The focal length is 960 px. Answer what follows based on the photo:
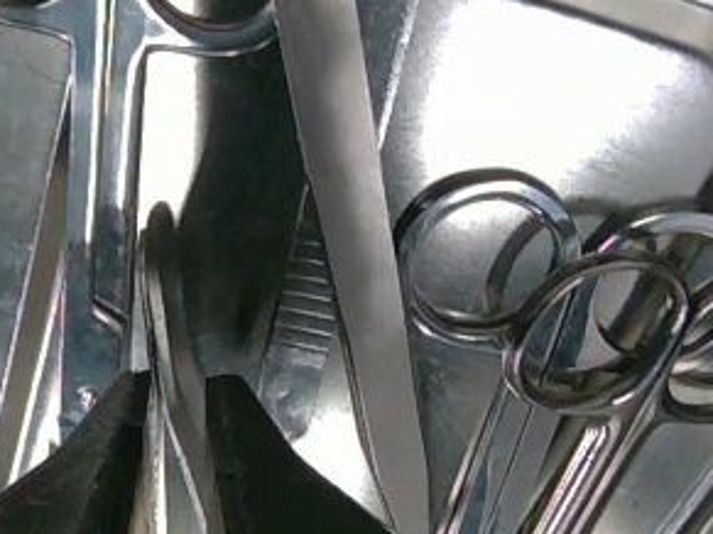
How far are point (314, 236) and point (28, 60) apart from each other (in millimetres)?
50

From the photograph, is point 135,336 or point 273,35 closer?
point 273,35

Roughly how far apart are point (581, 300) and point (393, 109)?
42 mm

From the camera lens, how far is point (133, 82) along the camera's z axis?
0.135 m

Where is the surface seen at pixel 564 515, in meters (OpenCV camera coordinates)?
(0.035, 0.043, 0.173)

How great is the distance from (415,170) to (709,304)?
47mm

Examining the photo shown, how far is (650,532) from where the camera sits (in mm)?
176

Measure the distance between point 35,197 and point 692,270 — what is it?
3.90 inches

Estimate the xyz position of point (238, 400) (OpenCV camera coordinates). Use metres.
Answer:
(-0.016, 0.018, 0.128)

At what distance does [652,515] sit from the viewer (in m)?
0.174

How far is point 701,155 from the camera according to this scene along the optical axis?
5.66 inches

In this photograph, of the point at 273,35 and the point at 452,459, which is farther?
the point at 452,459

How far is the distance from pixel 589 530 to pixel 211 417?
8.1 cm

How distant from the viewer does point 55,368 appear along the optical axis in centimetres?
15.9

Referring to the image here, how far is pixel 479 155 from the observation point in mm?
143

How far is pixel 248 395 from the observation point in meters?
0.131

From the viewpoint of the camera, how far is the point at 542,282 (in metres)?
0.152

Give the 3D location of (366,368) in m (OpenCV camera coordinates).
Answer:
(0.001, 0.015, 0.148)

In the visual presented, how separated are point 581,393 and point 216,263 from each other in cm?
6.1

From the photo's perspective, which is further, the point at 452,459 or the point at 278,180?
the point at 452,459

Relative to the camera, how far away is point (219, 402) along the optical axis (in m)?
0.128
